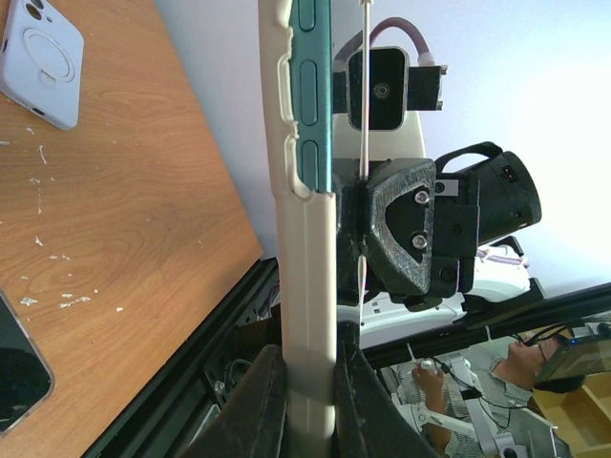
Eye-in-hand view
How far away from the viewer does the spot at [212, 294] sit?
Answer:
55.2 centimeters
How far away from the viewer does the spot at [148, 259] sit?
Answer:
44.4 centimeters
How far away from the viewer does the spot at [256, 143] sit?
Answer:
78.6 centimeters
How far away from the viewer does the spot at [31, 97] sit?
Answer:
34.8 centimeters
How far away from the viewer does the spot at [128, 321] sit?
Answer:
38.1 centimeters
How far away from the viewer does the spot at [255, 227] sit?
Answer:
82.3 centimeters
